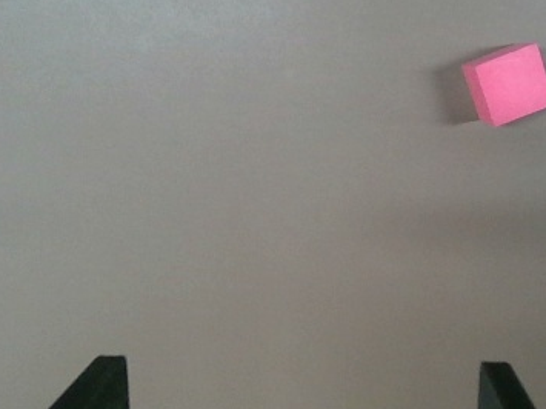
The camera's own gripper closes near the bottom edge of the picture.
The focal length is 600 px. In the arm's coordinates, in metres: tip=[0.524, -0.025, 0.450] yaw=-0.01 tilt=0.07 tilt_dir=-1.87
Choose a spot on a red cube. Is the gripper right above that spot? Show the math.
Red cube: at (511, 86)
Spot straight below the gripper: (340, 162)
Gap right in the picture: about 0.157 m
Gap up in the picture: about 0.076 m
Picture right, in the arm's axes = (cos(yaw), sin(yaw)) = (cos(-0.01), sin(-0.01)) = (1.000, -0.010)
Picture up, in the arm's axes = (-sin(yaw), cos(yaw)) = (0.010, 1.000)
Move = gap right * picture right + gap up * picture up = 0.157 * (1.000, -0.010) + 0.076 * (0.010, 1.000) = (0.158, 0.074) m
Goal = tip + move = (0.524, -0.025) + (0.158, 0.074) = (0.682, 0.049) m
Distance to move = sqrt(0.158^2 + 0.074^2) = 0.174 m
Lined up (within 0.02 m)? 0.174 >= 0.02, so no
